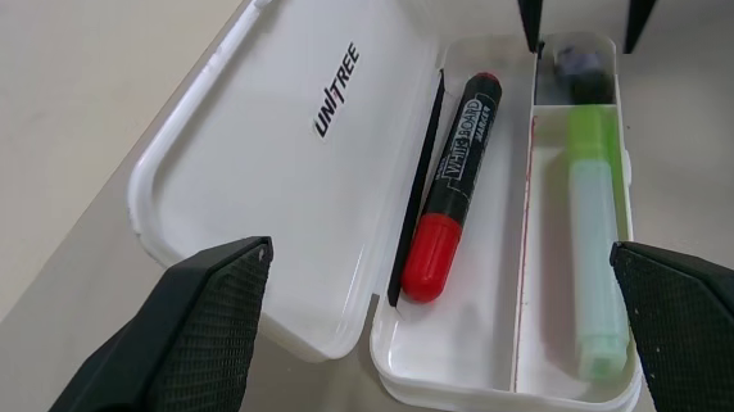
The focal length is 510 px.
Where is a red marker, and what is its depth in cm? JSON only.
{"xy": [438, 236], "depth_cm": 19.5}
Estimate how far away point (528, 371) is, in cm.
16.8
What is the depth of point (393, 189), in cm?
21.3
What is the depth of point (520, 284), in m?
0.18
